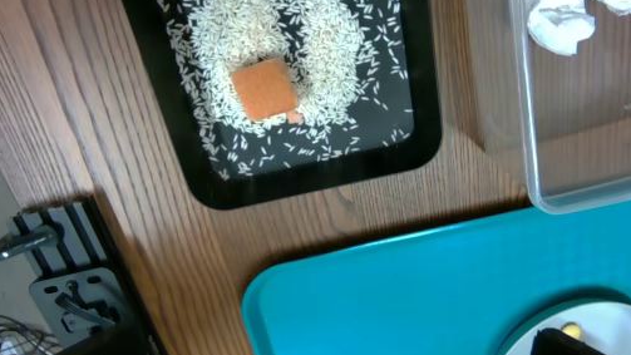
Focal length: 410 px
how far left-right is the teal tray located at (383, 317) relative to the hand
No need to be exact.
Right: 4 centimetres
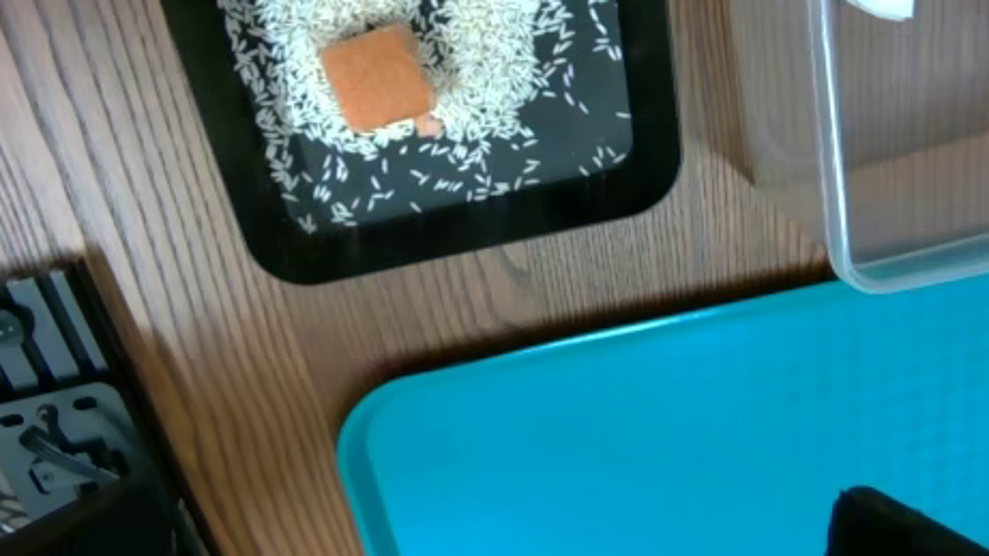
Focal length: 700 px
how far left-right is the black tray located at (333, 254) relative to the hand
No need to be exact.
Left: 8 centimetres
